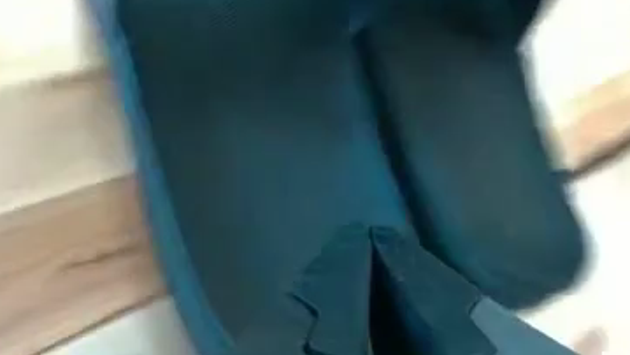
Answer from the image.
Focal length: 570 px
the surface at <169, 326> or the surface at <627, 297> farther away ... the surface at <627, 297>
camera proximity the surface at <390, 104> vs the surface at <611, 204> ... the surface at <390, 104>
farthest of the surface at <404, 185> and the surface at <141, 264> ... the surface at <404, 185>
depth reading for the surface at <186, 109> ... 18.3 cm
